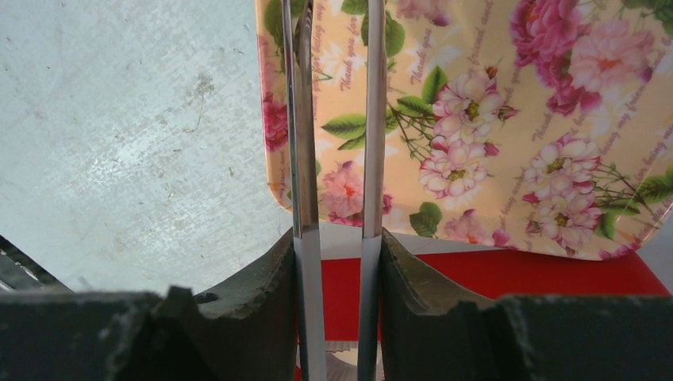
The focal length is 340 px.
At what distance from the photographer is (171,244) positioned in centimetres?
27.2

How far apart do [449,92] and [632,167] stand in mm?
105

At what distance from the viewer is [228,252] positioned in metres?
0.265

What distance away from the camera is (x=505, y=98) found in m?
0.168

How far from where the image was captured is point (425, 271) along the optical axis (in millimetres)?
92

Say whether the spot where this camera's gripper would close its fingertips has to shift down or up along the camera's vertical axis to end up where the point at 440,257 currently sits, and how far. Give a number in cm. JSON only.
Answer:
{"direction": "down", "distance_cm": 2.7}

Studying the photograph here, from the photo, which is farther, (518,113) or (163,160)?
(163,160)

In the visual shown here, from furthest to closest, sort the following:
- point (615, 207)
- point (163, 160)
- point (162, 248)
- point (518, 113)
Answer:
point (162, 248) → point (163, 160) → point (615, 207) → point (518, 113)

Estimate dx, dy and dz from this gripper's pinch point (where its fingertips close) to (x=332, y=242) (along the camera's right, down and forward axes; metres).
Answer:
(-0.004, 0.018, 0.093)

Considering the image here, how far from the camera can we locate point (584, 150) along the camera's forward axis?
6.92 inches

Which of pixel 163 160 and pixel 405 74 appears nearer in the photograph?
pixel 405 74

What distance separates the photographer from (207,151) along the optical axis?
0.218 meters

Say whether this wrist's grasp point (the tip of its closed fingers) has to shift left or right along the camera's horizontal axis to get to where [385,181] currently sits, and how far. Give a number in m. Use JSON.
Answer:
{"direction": "right", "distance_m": 0.028}

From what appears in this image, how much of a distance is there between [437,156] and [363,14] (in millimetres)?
83

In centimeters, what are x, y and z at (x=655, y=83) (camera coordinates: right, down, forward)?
(14.4, -4.9, 15.4)

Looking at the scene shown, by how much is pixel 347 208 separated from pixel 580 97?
134 mm

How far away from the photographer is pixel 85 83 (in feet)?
0.676

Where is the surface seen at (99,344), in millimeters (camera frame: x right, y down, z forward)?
(-23, 14, 32)

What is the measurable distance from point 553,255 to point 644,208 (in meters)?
0.050

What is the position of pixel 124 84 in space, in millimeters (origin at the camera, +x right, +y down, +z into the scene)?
(-128, -64, 202)

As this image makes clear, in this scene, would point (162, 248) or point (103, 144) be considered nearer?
point (103, 144)

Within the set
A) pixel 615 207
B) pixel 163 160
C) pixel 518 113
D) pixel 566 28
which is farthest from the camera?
pixel 163 160

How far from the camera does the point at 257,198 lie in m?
0.232

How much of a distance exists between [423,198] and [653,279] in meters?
0.130

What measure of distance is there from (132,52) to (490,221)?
9.01 inches

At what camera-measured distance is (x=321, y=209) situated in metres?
0.212

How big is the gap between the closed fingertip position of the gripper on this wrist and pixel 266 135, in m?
0.071
